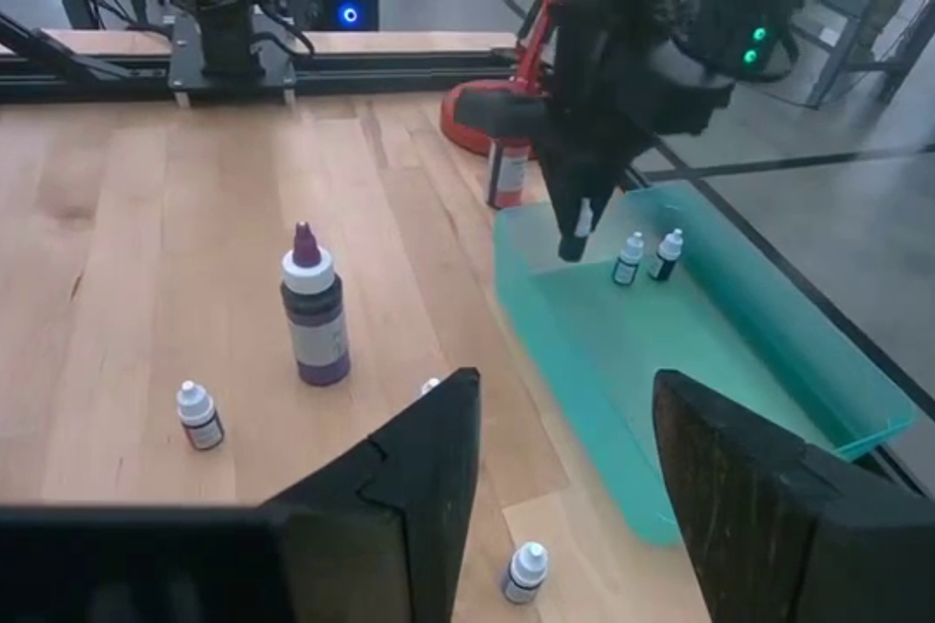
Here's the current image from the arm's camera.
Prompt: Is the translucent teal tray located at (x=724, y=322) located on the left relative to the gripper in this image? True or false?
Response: false

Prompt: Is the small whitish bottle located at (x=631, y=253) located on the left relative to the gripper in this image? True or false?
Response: false

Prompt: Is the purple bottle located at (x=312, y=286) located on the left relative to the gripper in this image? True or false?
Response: true

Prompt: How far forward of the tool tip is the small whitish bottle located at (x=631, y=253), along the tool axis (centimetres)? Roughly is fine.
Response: 35 cm

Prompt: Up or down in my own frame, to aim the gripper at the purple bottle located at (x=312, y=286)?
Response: down

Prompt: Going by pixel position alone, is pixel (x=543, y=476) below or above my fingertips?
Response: below

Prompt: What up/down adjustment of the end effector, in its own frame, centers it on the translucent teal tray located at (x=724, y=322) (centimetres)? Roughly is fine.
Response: 12 cm down

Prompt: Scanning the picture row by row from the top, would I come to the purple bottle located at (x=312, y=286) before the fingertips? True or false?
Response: true

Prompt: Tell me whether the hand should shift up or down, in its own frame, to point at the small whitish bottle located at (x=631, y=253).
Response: down

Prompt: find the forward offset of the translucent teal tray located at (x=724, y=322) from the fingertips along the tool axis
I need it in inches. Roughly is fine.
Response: 13 in

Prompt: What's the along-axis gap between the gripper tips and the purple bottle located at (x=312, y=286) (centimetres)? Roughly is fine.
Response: 20 cm

